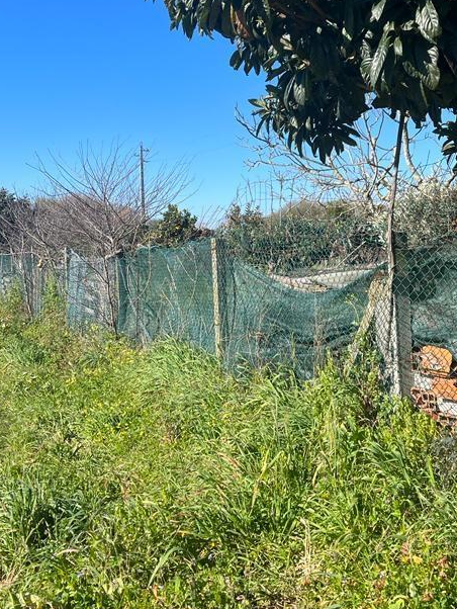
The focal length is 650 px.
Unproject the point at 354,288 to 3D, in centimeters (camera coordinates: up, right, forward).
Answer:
(12, 94, 478)

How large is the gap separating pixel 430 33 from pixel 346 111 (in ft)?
4.57

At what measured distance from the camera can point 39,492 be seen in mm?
3905

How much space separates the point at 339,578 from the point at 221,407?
2.35 m

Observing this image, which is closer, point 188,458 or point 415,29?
point 415,29

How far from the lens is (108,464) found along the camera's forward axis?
15.6 feet

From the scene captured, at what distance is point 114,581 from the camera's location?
2.93 meters

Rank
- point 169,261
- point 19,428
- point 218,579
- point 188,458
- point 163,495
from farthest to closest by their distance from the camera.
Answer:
point 169,261 > point 19,428 > point 188,458 > point 163,495 > point 218,579

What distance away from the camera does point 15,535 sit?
12.0 feet

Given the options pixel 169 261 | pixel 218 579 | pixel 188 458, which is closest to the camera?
pixel 218 579

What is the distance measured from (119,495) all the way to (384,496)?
1.69 meters

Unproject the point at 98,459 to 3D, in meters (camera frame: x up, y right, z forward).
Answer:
(-1.14, -0.96, 4.91)

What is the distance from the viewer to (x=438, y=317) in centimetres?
419

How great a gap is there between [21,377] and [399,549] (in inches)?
230

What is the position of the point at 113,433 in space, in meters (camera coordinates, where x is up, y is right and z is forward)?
(-1.05, -0.93, 5.41)

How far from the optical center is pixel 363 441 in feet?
13.0

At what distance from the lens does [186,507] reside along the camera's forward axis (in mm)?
3657

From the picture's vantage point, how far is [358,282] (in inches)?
187

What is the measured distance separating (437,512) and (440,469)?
1.17ft

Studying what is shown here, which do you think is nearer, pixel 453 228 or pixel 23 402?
pixel 453 228

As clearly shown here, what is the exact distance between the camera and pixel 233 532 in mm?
3577

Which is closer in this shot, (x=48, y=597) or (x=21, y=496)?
(x=48, y=597)

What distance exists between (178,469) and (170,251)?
370 cm
